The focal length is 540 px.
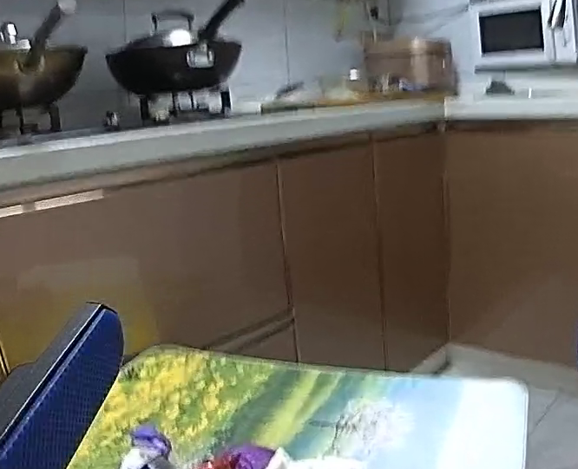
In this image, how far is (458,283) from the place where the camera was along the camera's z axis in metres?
1.47

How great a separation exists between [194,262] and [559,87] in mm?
1360

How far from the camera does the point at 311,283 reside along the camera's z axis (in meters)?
1.11

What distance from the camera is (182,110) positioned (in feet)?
3.92

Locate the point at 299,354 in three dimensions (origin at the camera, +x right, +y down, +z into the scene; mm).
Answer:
(19, 253, 1110)

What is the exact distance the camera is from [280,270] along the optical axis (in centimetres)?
104.7

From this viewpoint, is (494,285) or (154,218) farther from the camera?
(494,285)

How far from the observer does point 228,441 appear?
2.001ft

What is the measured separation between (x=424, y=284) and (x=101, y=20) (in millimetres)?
1113

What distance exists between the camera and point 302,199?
1061mm

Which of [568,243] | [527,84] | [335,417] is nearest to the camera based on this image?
[335,417]

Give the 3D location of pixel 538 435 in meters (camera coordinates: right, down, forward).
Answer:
(0.591, 0.519, 1.153)

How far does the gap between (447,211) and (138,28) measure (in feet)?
3.25

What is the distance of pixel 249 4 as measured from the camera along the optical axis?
158.8 cm

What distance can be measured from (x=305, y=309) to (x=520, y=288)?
61.3cm

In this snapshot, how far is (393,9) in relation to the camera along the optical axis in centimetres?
198.7

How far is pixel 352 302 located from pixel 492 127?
569mm

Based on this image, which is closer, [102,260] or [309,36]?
[102,260]

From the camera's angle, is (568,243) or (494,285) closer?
(568,243)

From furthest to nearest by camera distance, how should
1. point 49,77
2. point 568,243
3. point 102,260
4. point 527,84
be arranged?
point 527,84
point 568,243
point 49,77
point 102,260

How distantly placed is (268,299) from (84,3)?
0.89 meters

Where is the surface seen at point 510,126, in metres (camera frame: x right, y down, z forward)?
(0.554, -0.264, 1.237)

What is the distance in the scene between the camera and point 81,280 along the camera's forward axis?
0.77 metres
